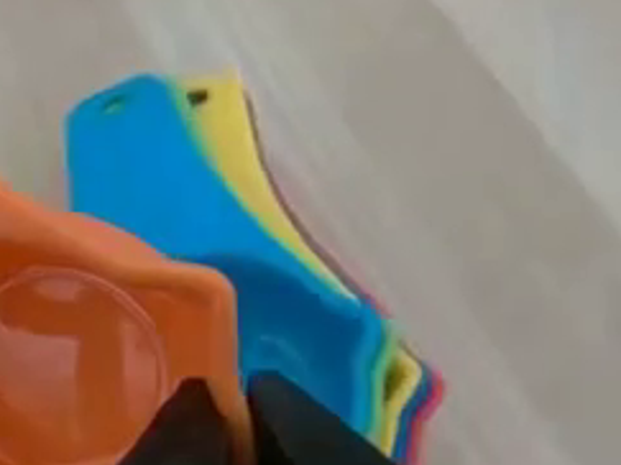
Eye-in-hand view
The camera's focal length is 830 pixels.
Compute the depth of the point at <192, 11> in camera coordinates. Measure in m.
0.31
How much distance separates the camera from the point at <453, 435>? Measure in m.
0.23
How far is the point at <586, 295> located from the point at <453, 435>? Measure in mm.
54
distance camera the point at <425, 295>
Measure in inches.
10
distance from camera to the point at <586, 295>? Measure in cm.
24
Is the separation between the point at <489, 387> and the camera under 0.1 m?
No.
